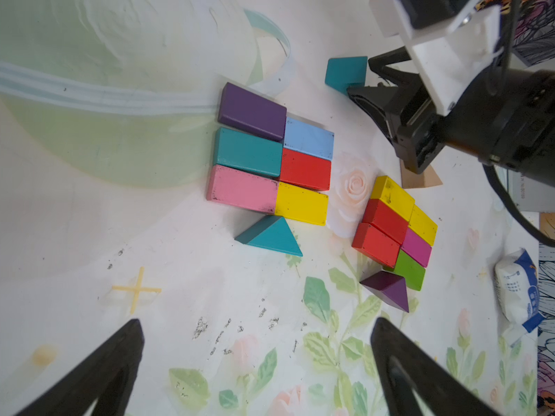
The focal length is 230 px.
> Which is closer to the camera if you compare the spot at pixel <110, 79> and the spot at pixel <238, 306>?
the spot at pixel <110, 79>
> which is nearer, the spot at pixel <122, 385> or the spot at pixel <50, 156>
the spot at pixel <122, 385>
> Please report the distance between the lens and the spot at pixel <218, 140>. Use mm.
187 mm
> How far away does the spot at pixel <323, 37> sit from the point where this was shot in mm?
262 mm
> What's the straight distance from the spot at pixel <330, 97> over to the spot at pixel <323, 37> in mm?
63 mm
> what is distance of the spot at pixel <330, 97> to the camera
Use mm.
266 mm
